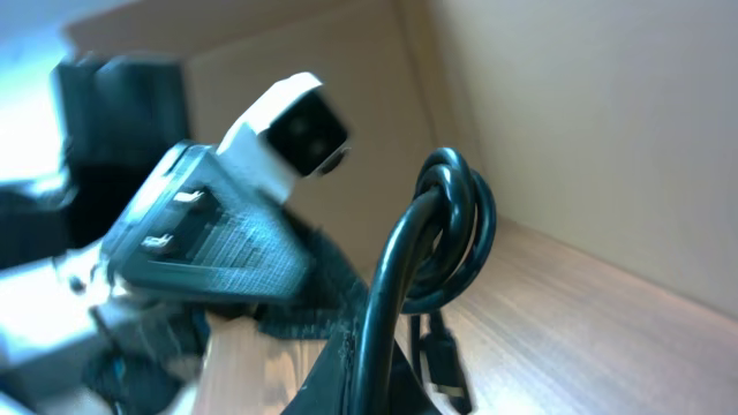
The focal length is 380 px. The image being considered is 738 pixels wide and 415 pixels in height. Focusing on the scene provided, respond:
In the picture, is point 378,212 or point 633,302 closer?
point 633,302

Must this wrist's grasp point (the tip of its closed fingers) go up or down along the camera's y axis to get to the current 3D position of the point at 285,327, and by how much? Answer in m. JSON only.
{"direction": "down", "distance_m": 0.028}

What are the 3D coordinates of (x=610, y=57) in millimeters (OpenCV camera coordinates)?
(339, -207, 511)

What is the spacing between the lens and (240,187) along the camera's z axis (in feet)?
0.49

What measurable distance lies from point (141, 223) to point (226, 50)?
77.6 centimetres

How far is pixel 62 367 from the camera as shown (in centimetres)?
223.8

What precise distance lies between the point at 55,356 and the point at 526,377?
2775 mm

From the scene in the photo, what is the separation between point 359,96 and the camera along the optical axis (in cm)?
87.3

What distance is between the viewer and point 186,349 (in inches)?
86.14

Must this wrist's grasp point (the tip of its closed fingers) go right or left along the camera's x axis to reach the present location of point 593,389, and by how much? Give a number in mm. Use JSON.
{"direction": "right", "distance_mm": 284}

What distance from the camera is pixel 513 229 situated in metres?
0.89

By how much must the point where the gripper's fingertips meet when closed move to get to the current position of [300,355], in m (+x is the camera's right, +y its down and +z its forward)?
(-0.124, 0.251, 0.623)

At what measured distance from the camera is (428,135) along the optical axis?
3.015 feet

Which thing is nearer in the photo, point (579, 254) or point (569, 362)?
point (569, 362)

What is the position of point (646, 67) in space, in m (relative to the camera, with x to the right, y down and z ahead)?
(0.358, -0.178, 0.470)

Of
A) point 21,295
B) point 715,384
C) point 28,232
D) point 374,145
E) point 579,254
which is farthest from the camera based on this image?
point 21,295

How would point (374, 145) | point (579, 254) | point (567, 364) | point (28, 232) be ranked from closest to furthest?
point (28, 232), point (567, 364), point (579, 254), point (374, 145)

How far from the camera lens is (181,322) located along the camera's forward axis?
84.75 inches

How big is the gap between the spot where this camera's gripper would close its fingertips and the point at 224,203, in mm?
86

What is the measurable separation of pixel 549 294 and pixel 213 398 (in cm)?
63.3

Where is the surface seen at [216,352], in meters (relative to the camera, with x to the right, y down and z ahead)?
(-0.332, 0.324, 0.829)

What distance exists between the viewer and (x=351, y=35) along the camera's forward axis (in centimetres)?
84.7

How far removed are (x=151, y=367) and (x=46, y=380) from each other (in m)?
0.83

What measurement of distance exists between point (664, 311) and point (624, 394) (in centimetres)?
16.8

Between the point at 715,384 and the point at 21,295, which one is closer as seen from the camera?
the point at 715,384

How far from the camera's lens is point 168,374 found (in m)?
2.09

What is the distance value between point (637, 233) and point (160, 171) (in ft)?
2.19
